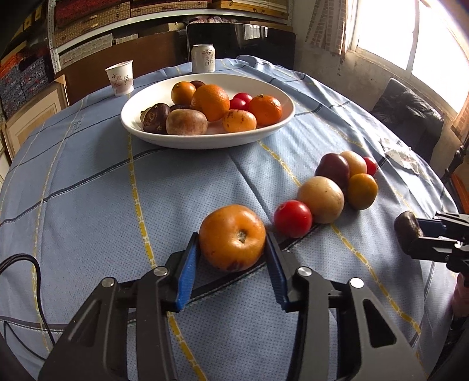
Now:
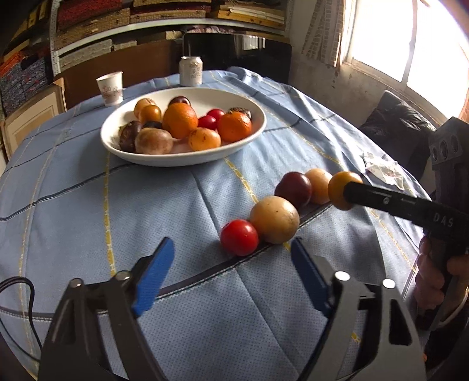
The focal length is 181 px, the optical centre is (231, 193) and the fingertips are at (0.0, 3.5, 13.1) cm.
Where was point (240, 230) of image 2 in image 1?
[295, 209]
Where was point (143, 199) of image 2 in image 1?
[180, 184]
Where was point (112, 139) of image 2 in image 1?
[134, 124]
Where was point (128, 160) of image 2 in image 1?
[158, 143]
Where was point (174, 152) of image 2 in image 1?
[211, 134]
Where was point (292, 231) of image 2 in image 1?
[339, 211]
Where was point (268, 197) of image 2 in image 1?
[314, 178]
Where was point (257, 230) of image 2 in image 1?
[310, 210]
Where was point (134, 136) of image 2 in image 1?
[163, 118]
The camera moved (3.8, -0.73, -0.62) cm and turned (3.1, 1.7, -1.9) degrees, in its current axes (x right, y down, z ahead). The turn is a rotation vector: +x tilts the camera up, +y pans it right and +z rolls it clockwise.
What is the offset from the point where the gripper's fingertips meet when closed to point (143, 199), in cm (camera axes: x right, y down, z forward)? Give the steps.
Match in image 1: (180, 184)
Lens distortion: too large to triangulate
Estimated depth ≈ 17.5 cm
Right of the camera ≈ -9.3 cm
Down from the camera ≈ 0.6 cm
Offset = (right, down, depth) - fingertips = (-9.3, 0.6, 17.5) - (0.0, 3.5, 13.1) = (-9.3, -2.9, 4.4) cm
Would the fingertips close on that exact spot? no
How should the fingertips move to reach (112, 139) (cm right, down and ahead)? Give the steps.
Match in image 1: (134, 124)
Lens distortion: too large to triangulate
Estimated depth ≈ 21.0 cm
Right of the camera ≈ -17.2 cm
Down from the camera ≈ -7.8 cm
Offset = (right, down, depth) - fingertips = (-17.2, -7.8, 21.0) - (0.0, 3.5, 13.1) = (-17.2, -11.3, 7.9) cm
Would the fingertips close on that exact spot? no
